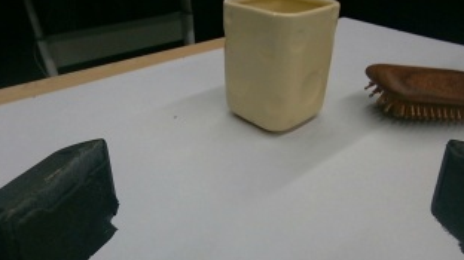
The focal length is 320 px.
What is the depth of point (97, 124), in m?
0.33
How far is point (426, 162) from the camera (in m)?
0.28
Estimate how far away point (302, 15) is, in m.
0.25
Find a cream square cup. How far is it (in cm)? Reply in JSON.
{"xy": [278, 23], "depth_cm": 24.6}
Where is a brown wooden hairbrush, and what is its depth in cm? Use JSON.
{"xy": [426, 92], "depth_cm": 31.8}
